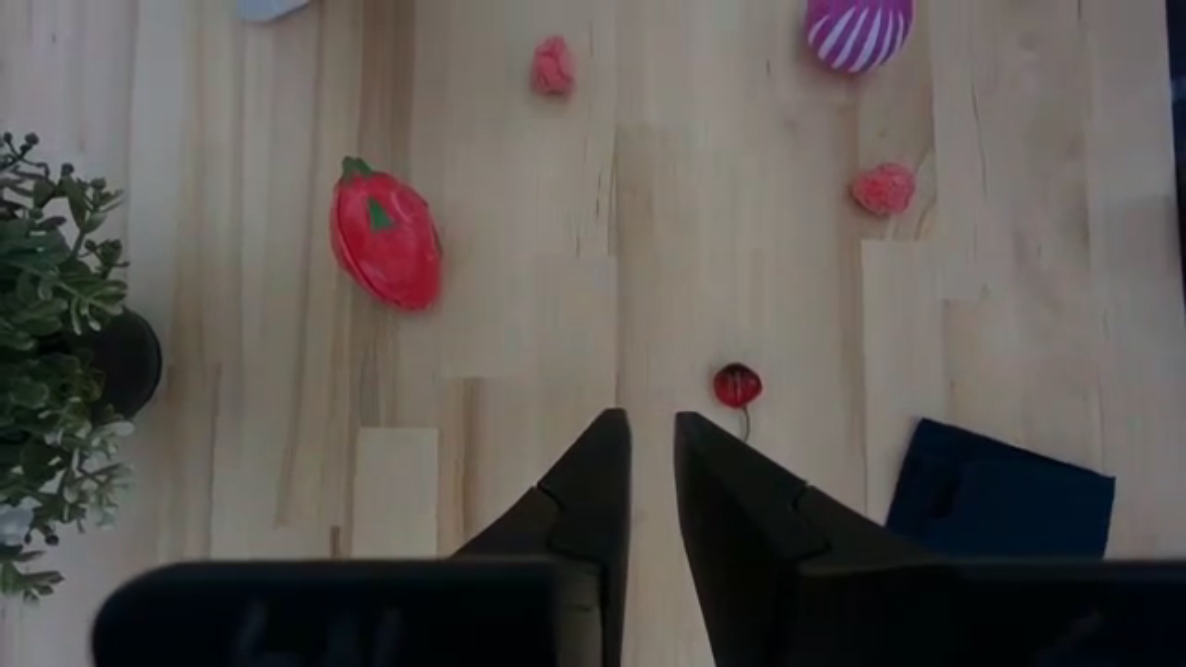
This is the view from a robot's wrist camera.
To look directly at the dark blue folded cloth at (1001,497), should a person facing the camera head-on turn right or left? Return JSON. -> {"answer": "left"}
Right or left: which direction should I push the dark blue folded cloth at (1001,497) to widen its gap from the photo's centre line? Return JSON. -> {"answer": "right"}
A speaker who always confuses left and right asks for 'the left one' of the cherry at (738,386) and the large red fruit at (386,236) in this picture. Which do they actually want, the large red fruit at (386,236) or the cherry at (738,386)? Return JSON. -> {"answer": "the cherry"}
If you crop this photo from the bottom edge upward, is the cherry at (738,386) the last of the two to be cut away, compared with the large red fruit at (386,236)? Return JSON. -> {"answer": "no"}
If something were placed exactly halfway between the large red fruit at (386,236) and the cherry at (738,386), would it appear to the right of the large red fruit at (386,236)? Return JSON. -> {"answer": "yes"}
